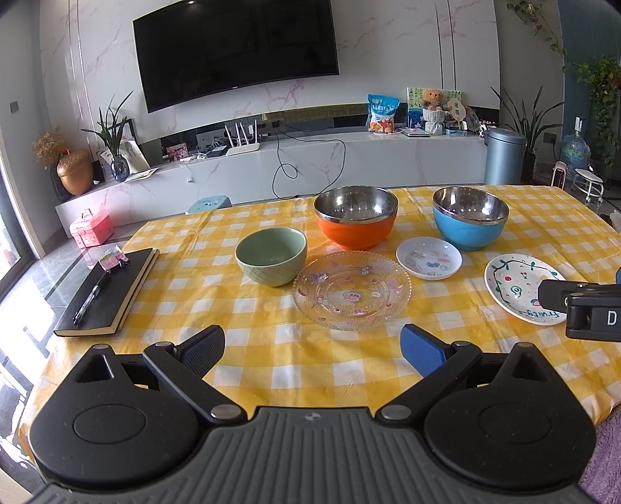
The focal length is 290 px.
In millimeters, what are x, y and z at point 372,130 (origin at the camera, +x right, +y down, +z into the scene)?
(374, -798, 1638)

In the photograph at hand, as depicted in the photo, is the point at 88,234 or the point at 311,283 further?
the point at 88,234

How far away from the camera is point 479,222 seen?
351 millimetres

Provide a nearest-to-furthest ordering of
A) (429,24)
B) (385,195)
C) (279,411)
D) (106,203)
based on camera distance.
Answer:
1. (279,411)
2. (385,195)
3. (429,24)
4. (106,203)

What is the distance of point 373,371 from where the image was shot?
10.54 inches

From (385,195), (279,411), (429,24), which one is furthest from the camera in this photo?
(429,24)

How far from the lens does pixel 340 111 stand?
163.6 centimetres

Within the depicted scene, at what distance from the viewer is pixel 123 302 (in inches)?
14.25

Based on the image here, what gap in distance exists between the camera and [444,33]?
50.61 inches

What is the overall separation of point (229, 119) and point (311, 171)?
0.646 metres

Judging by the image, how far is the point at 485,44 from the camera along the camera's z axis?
50.55 inches

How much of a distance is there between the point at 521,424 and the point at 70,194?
2544 mm

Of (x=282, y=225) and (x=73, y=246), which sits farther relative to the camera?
(x=73, y=246)

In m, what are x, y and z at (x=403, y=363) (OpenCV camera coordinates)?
(0.093, 0.106, 0.269)

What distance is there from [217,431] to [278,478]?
0.73 inches

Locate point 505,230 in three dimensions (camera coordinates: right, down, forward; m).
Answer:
(0.358, -0.054, 0.446)

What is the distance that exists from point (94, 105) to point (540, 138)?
339.8cm

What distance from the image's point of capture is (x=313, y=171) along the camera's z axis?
1586mm

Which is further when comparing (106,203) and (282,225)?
(106,203)

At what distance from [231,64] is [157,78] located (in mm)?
487

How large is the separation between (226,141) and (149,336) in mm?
1625

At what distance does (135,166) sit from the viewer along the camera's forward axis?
1.640 meters

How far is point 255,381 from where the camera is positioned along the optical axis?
0.890 feet
